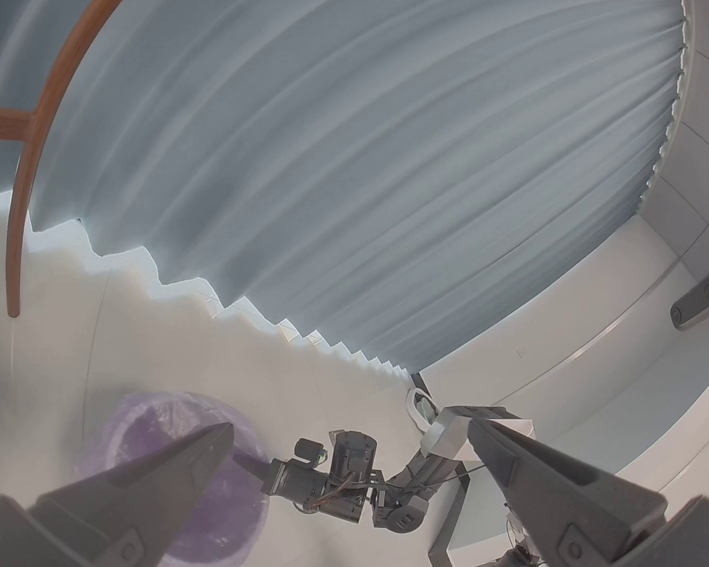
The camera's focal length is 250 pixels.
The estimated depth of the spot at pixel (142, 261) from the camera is 0.581 m.
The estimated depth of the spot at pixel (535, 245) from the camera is 1.237 m.
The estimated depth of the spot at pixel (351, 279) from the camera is 0.969 m.
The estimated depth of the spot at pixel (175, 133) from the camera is 0.360 m.
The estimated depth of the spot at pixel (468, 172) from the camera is 0.736 m.
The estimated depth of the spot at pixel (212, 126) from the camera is 0.414 m.
